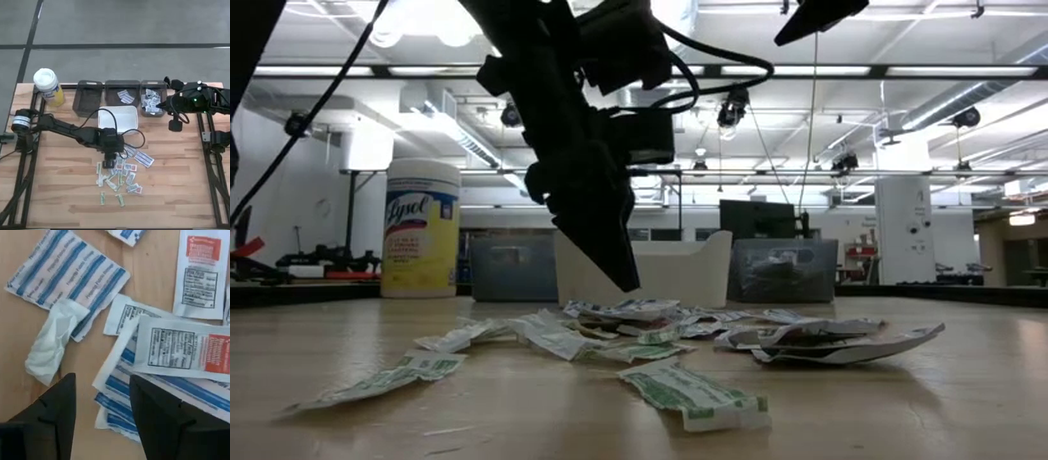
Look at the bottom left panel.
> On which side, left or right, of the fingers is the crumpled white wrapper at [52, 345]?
left
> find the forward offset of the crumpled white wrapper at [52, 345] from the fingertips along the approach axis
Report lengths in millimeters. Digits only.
30
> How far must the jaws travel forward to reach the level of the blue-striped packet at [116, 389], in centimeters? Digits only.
1.5
